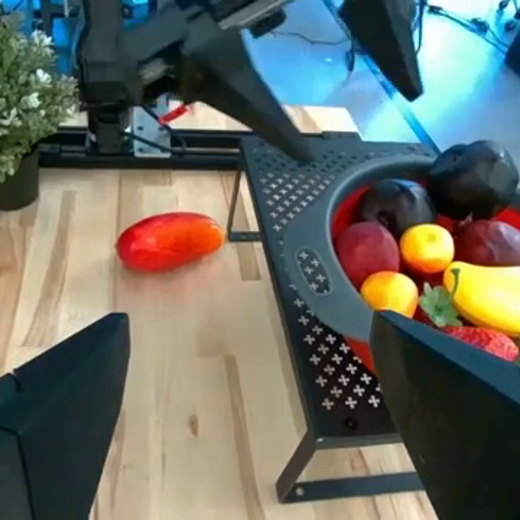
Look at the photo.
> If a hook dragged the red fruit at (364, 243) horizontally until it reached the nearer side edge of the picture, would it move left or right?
right
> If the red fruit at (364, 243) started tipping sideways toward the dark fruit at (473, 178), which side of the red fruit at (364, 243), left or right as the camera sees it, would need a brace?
right
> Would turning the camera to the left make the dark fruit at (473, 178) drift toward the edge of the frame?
yes
